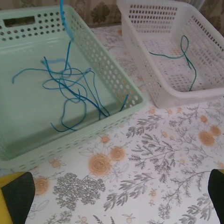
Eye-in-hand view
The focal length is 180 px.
The white perforated plastic basket at 209,91 right of the gripper?
=> yes
After going 100mm forward, am I still short of the white perforated plastic basket at 209,91?
=> yes
